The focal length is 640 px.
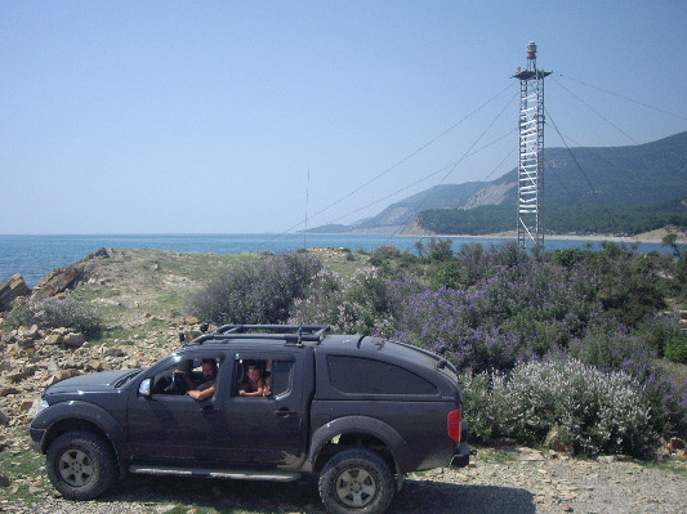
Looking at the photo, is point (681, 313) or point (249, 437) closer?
point (249, 437)

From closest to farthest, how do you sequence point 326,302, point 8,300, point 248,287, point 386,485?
point 386,485
point 326,302
point 248,287
point 8,300

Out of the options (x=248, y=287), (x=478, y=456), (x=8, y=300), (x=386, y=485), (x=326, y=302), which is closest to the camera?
(x=386, y=485)

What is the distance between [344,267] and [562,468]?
843 inches

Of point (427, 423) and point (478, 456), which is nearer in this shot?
point (427, 423)

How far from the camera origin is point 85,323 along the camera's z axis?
17.0 m

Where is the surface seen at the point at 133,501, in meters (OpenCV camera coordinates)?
(-2.36, 2.76, 7.09)

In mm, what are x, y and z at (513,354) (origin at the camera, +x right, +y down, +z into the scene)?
(3347, 1930, 12420)

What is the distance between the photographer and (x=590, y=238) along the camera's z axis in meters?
49.0

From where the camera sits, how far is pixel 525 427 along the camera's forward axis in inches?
390

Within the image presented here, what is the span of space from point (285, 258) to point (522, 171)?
39.4 feet

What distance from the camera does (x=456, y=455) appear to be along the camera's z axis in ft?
21.7

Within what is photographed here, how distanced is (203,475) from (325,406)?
5.15 feet

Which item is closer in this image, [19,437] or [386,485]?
[386,485]

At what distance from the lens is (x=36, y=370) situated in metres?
13.6

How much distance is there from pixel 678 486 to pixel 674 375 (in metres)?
5.54

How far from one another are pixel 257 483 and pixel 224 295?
1094 cm

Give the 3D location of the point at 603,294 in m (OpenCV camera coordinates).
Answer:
(7.00, 1.01, 16.99)

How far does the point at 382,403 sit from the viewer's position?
678 cm

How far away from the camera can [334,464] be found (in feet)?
21.8

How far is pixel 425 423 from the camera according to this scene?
6.67m

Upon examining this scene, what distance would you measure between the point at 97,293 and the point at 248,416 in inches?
663

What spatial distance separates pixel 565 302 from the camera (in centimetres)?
1459
